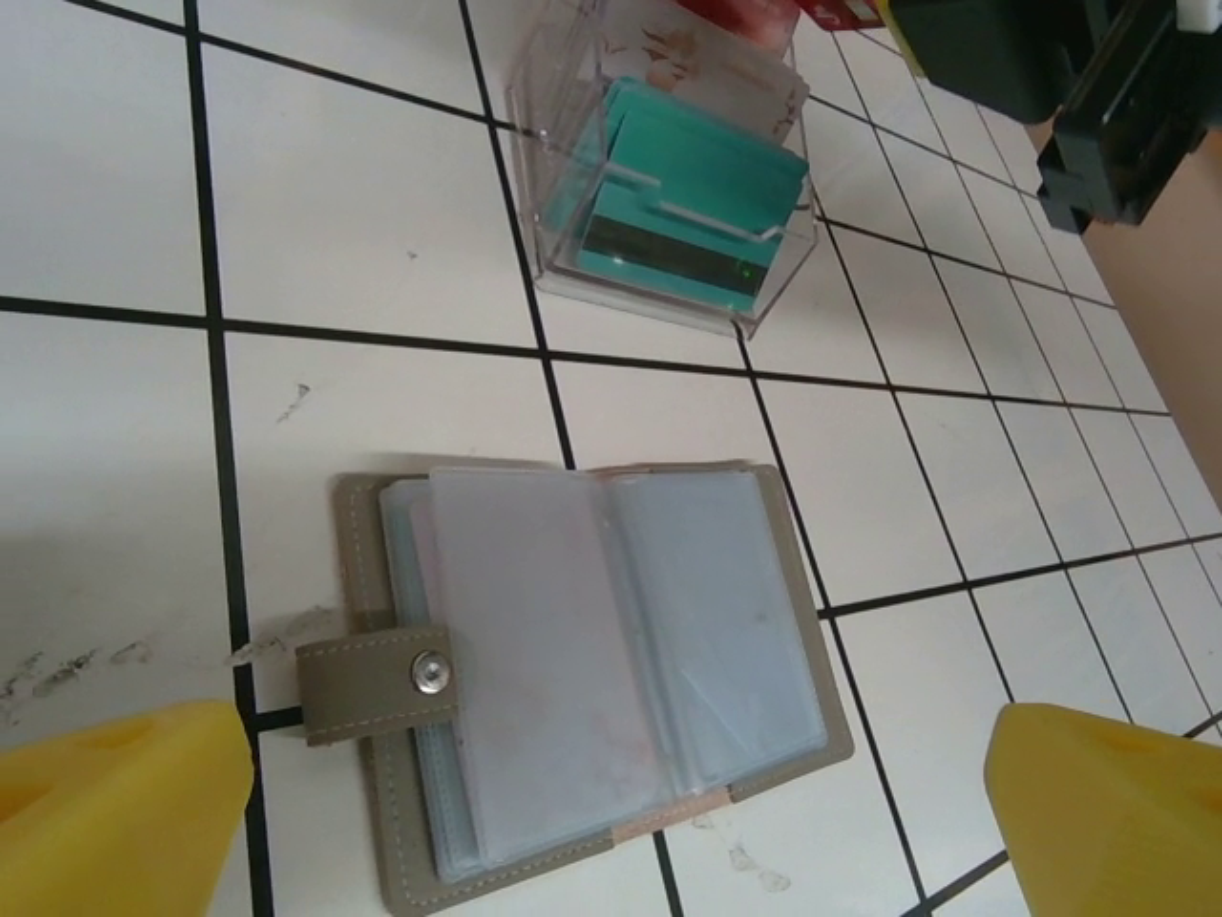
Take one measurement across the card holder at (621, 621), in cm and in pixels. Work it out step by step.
True size ≈ 10.0 cm
Edge pixels: (506, 470), (608, 846)
Size in the image = √((608 − 506)² + (846 − 470)²) = 390 px
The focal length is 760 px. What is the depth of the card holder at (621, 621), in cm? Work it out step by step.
Depth = focal length × true size / size in the image = 760 × 10.0 / 390 = 19.5 cm
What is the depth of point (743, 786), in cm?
22.2
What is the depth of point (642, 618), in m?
0.220
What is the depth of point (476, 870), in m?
0.167
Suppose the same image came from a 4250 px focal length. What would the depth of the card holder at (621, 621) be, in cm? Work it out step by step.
Depth = focal length × true size / size in the image = 4250 × 10.0 / 390 = 109.0 cm
